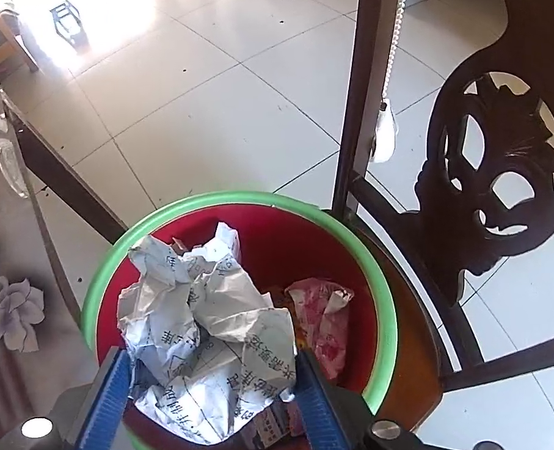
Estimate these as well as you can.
Is the point at [170, 115] more distant from the camera than 70 centimeters? Return a boolean.
=> True
The point at [5, 207] nearer to the lens than the point at [318, 91]? Return a boolean.
=> True
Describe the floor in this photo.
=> The floor is covered in pale tiles with thin, dark lines between them.
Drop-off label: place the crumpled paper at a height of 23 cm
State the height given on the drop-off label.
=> The drop-off label gives a height of 23 cm.
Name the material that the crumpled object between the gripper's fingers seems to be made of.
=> Printed paper, like newspaper
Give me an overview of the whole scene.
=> A gripper is at a crumpled ball of printed paper, over a round red container with a green rim that holds some other scraps. Dark wooden furniture with a carved, openwork panel stands around it, and a cloth with a flower design is at the left. Bright light falls on the pale floor at the top left.
If I'm looking through this camera, how far away is the point at [341, 256]? Answer in cm.
=> 31.3 centimeters.
How far is the bin near [234, 201] from where the picture was taken? Answer in cm.
=> 33.5 centimeters.
